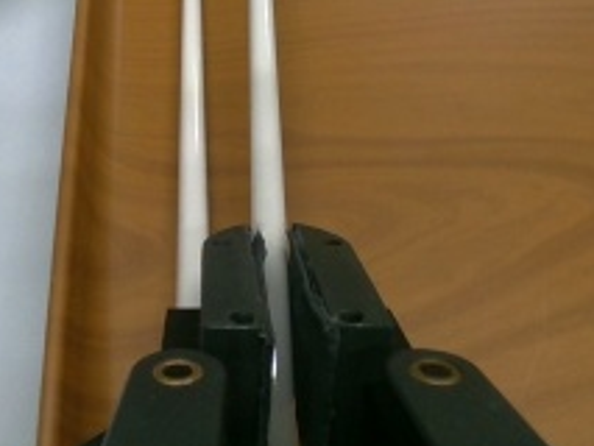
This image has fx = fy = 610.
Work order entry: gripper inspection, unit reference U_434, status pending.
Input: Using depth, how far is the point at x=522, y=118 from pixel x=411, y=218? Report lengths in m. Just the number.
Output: 0.043
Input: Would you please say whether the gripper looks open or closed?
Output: Nearly closed, around a white rod.
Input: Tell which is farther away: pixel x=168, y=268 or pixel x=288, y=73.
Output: pixel x=288, y=73
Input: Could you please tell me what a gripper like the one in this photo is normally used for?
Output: It is normally used for grasping and holding objects so they can be moved.
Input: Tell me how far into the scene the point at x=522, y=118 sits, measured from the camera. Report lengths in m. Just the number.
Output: 0.155
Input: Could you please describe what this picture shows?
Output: A black two-fingered gripper is seen from above a brown wood-grain surface, with two long, thin white rods running away from the camera, one of them between its fingers.
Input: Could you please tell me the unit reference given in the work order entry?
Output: The unit reference is U_434.
